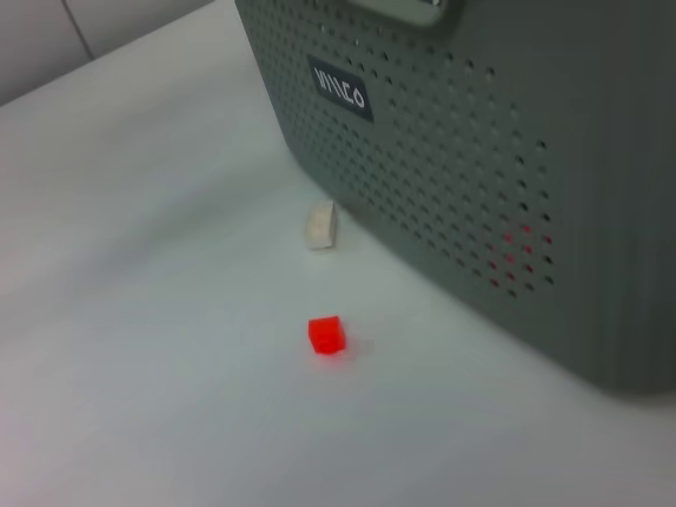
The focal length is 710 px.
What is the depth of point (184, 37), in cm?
71.0
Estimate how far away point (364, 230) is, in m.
0.421
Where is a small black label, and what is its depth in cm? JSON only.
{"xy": [337, 85], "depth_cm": 33.7}
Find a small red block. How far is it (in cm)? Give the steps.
Pixel: (326, 330)
Opposite edges: (324, 319), (330, 354)
Size in the image = sqrt((330 - 324)^2 + (354 - 319)^2) = 36 px
True size: about 1.8 cm
Distance = focal length * true size / size in the image = 710 * 1.8 / 36 = 35.5 cm
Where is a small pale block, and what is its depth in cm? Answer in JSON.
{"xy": [320, 223], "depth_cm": 42.3}
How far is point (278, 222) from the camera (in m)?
0.452
